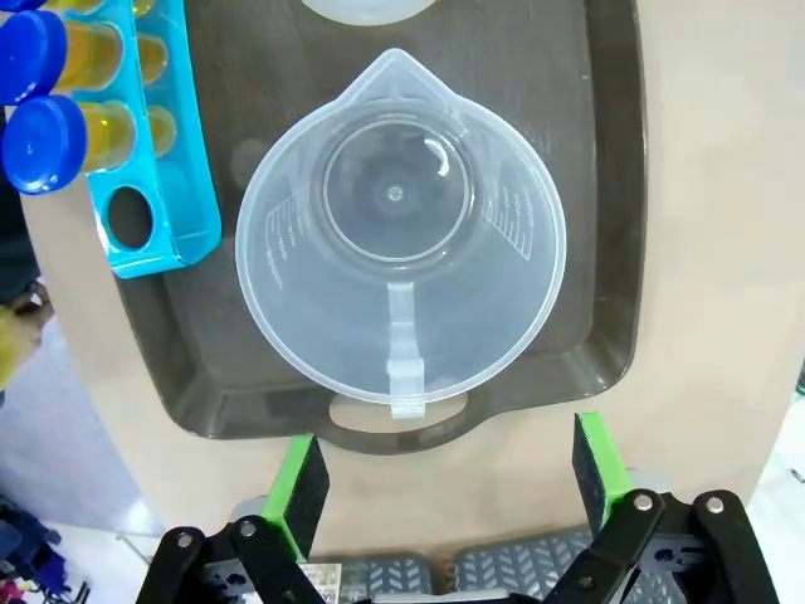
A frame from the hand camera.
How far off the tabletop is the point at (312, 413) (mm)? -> It's 17 mm up.
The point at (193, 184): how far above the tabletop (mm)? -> Its height is 31 mm.
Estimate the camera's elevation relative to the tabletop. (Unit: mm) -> It's 239 mm up.
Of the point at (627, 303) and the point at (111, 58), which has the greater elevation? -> The point at (111, 58) is higher.
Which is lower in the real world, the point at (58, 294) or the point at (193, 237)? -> It's the point at (58, 294).
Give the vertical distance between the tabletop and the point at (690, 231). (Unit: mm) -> It's 0 mm up.
